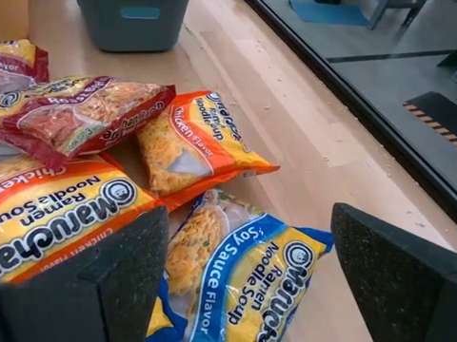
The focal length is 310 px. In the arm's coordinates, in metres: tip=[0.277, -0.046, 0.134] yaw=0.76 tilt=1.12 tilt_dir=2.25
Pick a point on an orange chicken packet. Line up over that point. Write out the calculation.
Orange chicken packet: pixel (192, 142)
Going straight down, the gripper lands at: (209, 318)
Gap right in the picture ≈ -0.020 m
Gap up in the picture ≈ 0.136 m
Picture right, in the arm's axes = (cos(yaw), sin(yaw)) = (cos(0.76), sin(0.76)) = (0.725, 0.689)
Picture up, in the arm's axes = (-sin(yaw), cos(yaw)) = (-0.689, 0.725)
Move = gap right × picture right + gap up × picture up = -0.020 × (0.725, 0.689) + 0.136 × (-0.689, 0.725) = (-0.108, 0.085) m
Goal = tip + move = (0.277, -0.046) + (-0.108, 0.085) = (0.169, 0.039) m
Length of the move = √((-0.108)² + 0.085²) = 0.137 m
Already lined up (within 0.02 m)? 0.137 ≥ 0.02, so no
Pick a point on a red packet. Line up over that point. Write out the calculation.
Red packet: pixel (69, 113)
Going straight down, the gripper lands at: (209, 318)
Gap right in the picture ≈ -0.112 m
Gap up in the picture ≈ 0.124 m
Picture right, in the arm's axes = (cos(yaw), sin(yaw)) = (cos(0.76), sin(0.76)) = (0.725, 0.689)
Picture up, in the arm's axes = (-sin(yaw), cos(yaw)) = (-0.689, 0.725)
Move = gap right × picture right + gap up × picture up = -0.112 × (0.725, 0.689) + 0.124 × (-0.689, 0.725) = (-0.167, 0.013) m
Goal = tip + move = (0.277, -0.046) + (-0.167, 0.013) = (0.110, -0.033) m
Length of the move = √((-0.167)² + 0.013²) = 0.168 m
Already lined up (within 0.02 m)? 0.168 ≥ 0.02, so no
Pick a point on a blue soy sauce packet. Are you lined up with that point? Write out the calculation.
Blue soy sauce packet: pixel (248, 271)
Going straight down, the gripper lands at: (209, 318)
Gap right in the picture ≈ 0.025 m
Gap up in the picture ≈ 0.030 m
Picture right, in the arm's axes = (cos(yaw), sin(yaw)) = (cos(0.76), sin(0.76)) = (0.725, 0.689)
Picture up, in the arm's axes = (-sin(yaw), cos(yaw)) = (-0.689, 0.725)
Move = gap right × picture right + gap up × picture up = 0.025 × (0.725, 0.689) + 0.030 × (-0.689, 0.725) = (-0.003, 0.039) m
Goal = tip + move = (0.277, -0.046) + (-0.003, 0.039) = (0.274, -0.007) m
Length of the move = √((-0.003)² + 0.039²) = 0.039 m
Lined up (within 0.02 m)? 0.039 ≥ 0.02, so no
